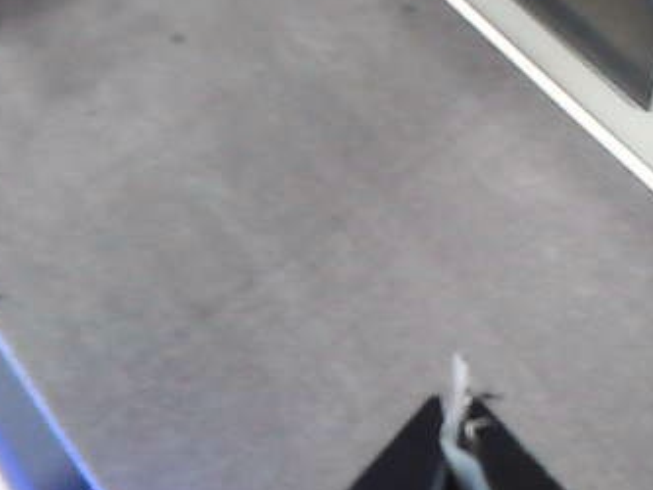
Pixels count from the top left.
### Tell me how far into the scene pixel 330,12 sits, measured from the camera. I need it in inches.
18

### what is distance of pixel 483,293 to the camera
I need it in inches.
16

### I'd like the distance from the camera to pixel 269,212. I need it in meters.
0.43

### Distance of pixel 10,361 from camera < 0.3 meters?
Nope.

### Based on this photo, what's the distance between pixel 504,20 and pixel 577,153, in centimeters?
8

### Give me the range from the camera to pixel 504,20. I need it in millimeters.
377

